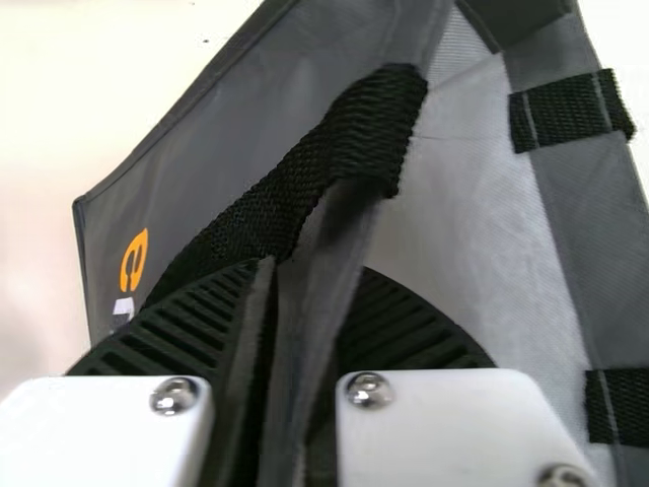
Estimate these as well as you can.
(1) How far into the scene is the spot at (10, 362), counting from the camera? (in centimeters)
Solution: approximately 35.2 centimeters
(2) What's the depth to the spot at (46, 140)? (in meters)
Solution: approximately 0.407 meters
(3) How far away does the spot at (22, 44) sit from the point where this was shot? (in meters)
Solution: approximately 0.416 meters
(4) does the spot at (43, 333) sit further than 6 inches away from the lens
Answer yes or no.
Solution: yes
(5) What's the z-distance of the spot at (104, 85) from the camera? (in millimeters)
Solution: approximately 446 millimeters
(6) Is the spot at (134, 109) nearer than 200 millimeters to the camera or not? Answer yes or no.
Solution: no
